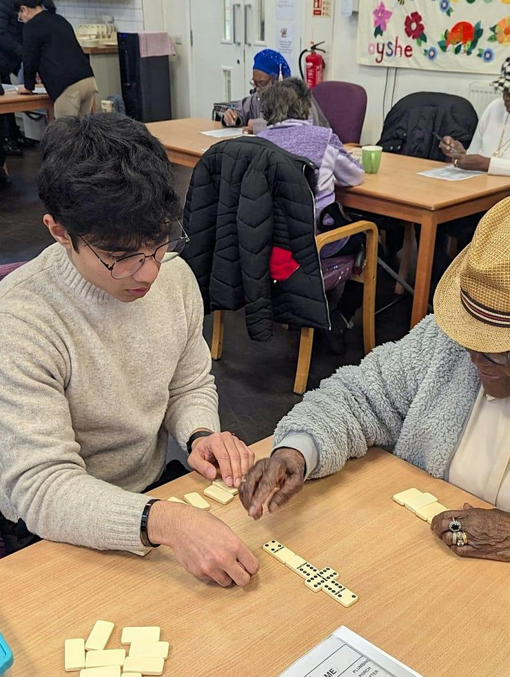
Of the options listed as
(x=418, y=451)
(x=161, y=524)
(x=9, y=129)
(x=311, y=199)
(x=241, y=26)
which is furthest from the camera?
(x=9, y=129)

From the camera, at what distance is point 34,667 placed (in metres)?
0.99

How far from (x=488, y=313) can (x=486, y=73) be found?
4857mm

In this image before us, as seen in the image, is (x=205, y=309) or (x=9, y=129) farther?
(x=9, y=129)

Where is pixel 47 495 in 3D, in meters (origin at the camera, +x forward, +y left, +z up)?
(1.25, 0.36, -0.27)

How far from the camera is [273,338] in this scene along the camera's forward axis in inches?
164

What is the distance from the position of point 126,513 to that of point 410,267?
363 cm

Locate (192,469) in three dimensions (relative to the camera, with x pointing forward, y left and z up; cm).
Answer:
(153, 13, -28)

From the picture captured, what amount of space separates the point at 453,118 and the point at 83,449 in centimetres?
386

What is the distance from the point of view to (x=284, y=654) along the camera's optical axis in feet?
3.34

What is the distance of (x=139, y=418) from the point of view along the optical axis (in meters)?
1.55

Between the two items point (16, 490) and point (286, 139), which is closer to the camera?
point (16, 490)

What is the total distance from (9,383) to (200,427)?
1.53 feet

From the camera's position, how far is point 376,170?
3931 mm

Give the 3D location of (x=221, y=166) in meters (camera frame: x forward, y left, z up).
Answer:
(3.24, 0.14, 0.73)

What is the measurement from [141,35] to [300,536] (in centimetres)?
771

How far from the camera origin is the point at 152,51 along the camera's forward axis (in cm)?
821

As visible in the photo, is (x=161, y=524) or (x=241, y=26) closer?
(x=161, y=524)

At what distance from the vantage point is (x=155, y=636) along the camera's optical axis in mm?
1038

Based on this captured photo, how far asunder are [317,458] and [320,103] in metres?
4.48

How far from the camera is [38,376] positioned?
1.33 meters

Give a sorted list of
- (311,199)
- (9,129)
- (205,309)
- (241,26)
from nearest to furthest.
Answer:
(311,199) → (205,309) → (241,26) → (9,129)

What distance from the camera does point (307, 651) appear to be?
1.02m
